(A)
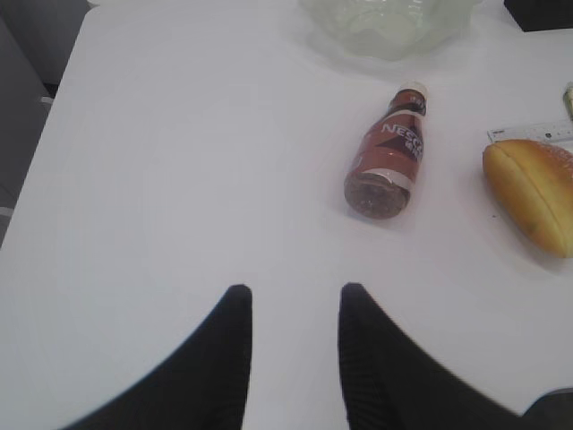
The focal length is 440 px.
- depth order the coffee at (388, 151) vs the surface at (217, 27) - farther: The surface at (217, 27)
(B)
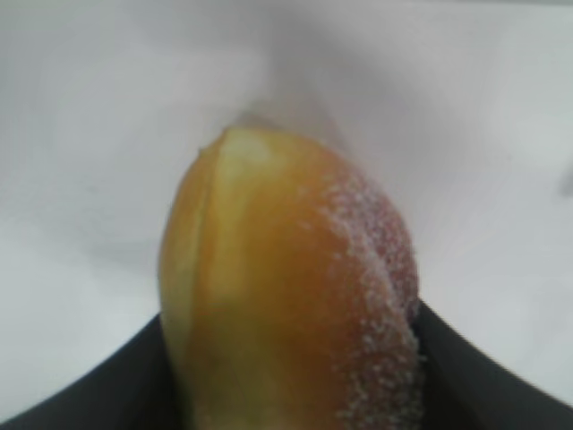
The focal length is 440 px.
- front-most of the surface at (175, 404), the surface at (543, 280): The surface at (175, 404)
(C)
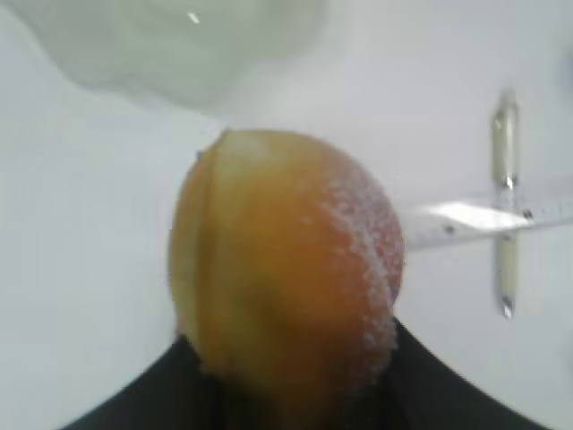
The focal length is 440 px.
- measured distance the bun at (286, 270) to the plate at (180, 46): 28 centimetres
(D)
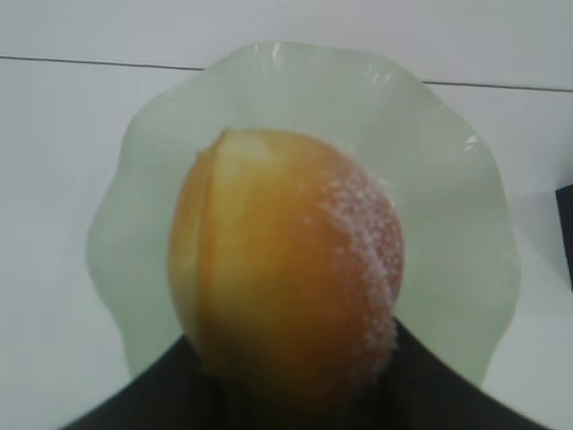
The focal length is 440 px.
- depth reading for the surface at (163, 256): 24 centimetres
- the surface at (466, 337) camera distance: 24 centimetres
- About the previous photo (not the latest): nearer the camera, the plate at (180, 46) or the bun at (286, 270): The bun
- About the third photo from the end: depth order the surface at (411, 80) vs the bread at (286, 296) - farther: The surface at (411, 80)
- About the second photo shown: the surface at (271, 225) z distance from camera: 7 centimetres
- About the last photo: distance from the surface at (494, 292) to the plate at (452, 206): 5 centimetres
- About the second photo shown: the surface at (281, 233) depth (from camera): 7 centimetres
